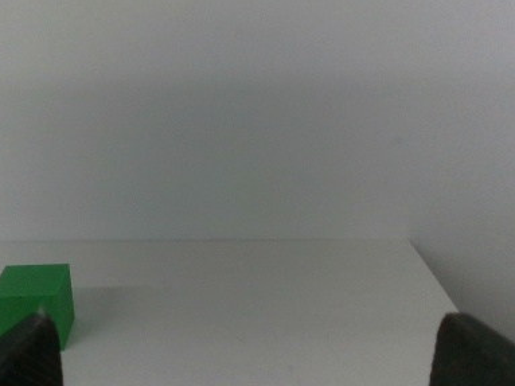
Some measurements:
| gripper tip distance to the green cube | 363 mm |
